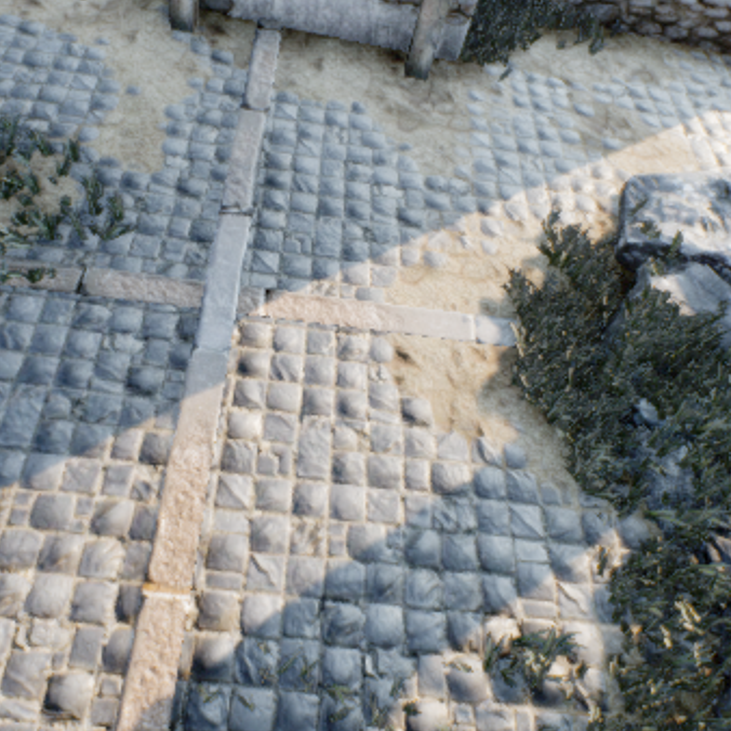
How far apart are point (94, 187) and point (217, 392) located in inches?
88.5

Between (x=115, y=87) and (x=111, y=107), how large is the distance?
12.0 inches

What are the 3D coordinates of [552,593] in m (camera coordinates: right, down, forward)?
(1.19, 1.45, 4.70)

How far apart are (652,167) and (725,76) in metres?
2.40

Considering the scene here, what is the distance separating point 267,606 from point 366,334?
7.12 feet

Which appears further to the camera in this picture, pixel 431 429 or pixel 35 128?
pixel 35 128

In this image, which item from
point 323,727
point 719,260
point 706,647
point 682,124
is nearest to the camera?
point 323,727

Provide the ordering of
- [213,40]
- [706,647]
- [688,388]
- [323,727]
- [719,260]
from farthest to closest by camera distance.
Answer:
1. [213,40]
2. [719,260]
3. [688,388]
4. [706,647]
5. [323,727]

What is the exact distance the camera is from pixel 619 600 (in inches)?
185

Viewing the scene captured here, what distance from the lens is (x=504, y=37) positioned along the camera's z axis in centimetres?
794

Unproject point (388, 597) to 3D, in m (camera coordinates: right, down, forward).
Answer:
(0.13, 1.43, 4.47)

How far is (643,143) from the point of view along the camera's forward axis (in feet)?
24.5

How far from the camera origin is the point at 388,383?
5.30m

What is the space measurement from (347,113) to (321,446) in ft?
12.2

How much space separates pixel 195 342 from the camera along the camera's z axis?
201 inches

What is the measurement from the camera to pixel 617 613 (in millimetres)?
4608

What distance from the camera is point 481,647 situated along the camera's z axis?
14.5 feet

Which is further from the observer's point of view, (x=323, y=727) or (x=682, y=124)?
(x=682, y=124)

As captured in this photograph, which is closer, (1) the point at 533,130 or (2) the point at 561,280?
(2) the point at 561,280

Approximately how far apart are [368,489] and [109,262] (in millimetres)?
2726

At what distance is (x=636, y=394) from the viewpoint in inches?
210

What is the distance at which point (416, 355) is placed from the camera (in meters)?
5.48

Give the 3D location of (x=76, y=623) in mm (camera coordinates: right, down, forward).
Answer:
(-1681, 1477, 4054)
